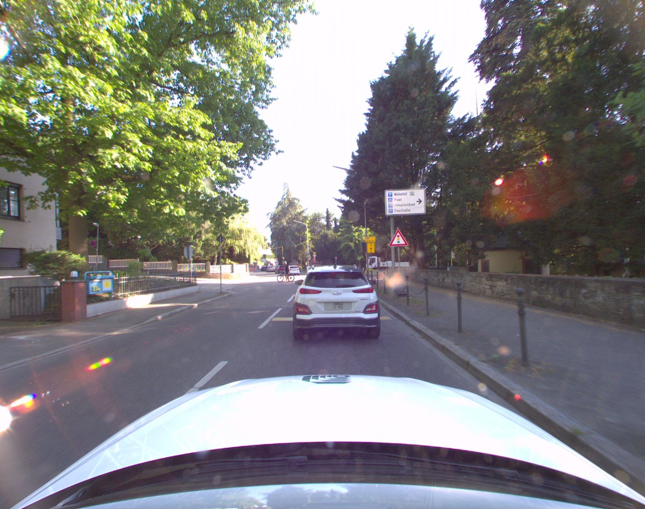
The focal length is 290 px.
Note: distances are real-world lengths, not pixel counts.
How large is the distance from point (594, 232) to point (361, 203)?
1535 centimetres

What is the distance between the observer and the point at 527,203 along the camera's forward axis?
1282 centimetres

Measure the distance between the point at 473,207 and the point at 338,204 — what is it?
13.1m

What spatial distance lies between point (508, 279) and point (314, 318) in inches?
293

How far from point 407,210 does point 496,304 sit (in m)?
6.17

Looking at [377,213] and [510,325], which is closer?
[510,325]

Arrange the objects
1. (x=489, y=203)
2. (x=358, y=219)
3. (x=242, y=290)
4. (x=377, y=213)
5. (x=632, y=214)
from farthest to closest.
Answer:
(x=358, y=219), (x=377, y=213), (x=242, y=290), (x=489, y=203), (x=632, y=214)

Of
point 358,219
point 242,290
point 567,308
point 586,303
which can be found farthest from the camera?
point 358,219

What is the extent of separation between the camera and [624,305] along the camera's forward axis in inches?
228

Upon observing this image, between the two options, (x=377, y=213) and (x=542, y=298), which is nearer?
(x=542, y=298)

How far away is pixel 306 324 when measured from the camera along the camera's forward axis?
18.3ft

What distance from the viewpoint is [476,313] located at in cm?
773

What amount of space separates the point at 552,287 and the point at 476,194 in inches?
215

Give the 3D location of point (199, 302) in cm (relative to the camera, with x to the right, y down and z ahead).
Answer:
(-537, 206, 1259)

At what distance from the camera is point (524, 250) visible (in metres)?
13.9

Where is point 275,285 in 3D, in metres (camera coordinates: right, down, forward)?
(-3.65, 2.35, 22.19)

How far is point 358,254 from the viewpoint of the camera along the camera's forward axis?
59.3 m

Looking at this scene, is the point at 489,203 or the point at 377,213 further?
the point at 377,213

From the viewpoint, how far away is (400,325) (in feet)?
23.7

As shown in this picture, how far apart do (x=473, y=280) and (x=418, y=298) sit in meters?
2.48

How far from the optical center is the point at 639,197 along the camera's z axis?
8824mm

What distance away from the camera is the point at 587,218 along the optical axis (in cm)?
958

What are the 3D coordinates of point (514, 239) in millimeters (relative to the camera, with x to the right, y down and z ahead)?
(9824, -724, 15041)
